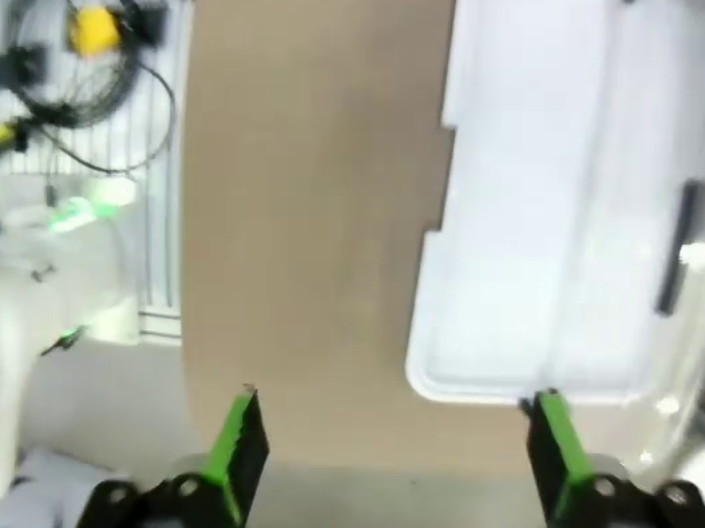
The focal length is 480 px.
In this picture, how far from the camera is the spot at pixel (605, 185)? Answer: 17.5in
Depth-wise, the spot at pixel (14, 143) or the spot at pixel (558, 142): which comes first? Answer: The spot at pixel (558, 142)
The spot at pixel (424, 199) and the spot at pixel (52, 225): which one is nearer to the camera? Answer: The spot at pixel (424, 199)
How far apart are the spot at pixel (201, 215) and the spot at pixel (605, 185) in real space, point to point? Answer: 16.1in
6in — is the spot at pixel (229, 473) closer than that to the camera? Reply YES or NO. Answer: YES
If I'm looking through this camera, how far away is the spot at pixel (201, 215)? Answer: 18.4in
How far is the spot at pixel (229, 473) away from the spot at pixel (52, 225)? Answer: 22.4in
